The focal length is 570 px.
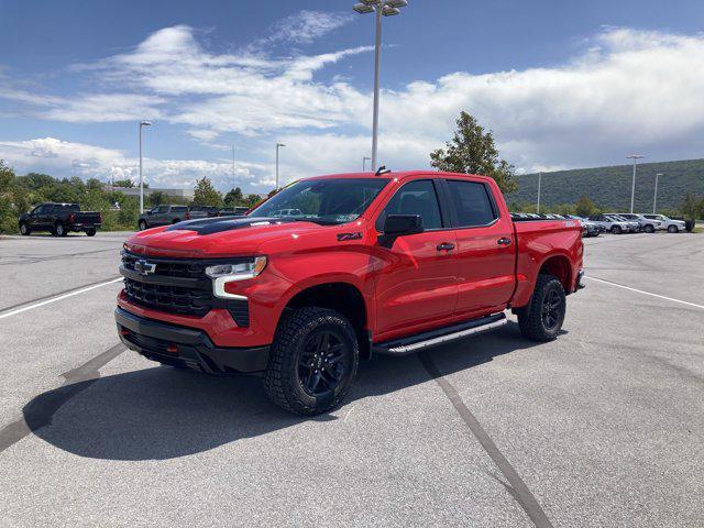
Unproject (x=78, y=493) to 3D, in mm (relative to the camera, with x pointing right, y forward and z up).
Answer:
(-1526, 3205, -1281)

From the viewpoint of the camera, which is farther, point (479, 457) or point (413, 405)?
point (413, 405)

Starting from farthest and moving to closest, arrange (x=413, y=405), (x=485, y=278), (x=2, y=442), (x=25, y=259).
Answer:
(x=25, y=259) > (x=485, y=278) > (x=413, y=405) > (x=2, y=442)

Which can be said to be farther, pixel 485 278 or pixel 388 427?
pixel 485 278

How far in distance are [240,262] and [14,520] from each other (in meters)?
1.94

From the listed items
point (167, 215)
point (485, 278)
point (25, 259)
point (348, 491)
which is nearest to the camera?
point (348, 491)

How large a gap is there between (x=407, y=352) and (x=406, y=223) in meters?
1.08

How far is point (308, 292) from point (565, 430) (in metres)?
2.16

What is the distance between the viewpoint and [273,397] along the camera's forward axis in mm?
4270

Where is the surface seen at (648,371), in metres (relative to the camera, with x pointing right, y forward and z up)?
(2.97, 5.75, -1.08)

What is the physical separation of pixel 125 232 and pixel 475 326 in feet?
125

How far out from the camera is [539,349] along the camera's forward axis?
6.68 metres

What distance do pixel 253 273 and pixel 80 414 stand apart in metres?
1.82

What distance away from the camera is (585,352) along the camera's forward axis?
6.51 metres

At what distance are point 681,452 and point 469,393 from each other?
5.47 feet

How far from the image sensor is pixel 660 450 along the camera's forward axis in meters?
3.87

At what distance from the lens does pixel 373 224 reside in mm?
4785

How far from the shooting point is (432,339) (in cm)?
520

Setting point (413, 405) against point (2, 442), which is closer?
point (2, 442)

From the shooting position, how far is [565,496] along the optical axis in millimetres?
3232

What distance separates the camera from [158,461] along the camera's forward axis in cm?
362

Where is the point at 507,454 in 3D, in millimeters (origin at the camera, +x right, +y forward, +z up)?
(1019, 3758, -1249)

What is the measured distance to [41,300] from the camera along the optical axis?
30.7 ft
